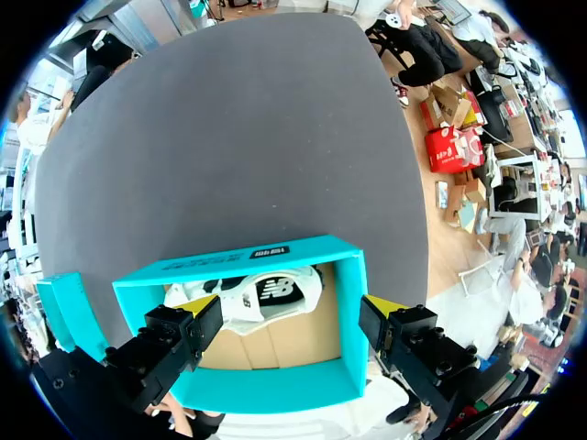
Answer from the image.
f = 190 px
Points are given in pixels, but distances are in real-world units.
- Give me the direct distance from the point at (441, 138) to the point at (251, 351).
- approximately 1495 mm
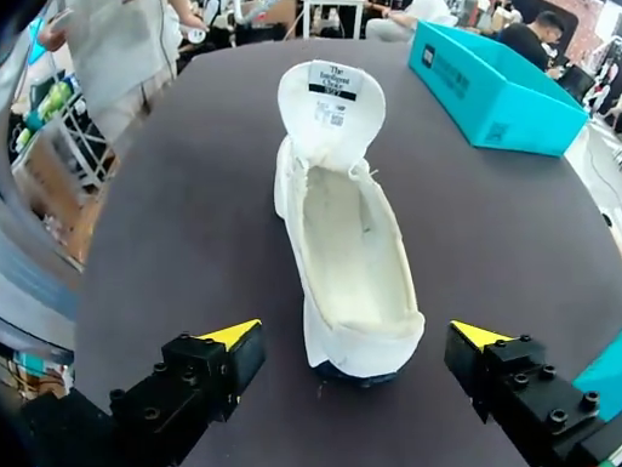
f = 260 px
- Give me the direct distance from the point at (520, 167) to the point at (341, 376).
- approximately 447 mm
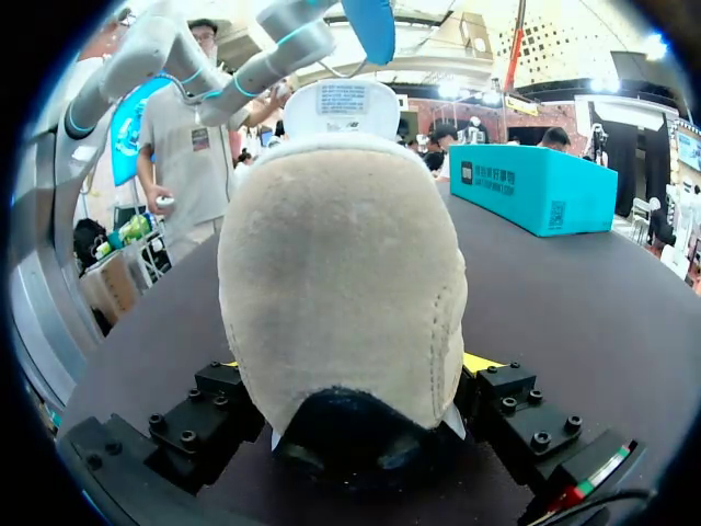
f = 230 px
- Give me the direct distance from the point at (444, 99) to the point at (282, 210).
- approximately 6696 mm
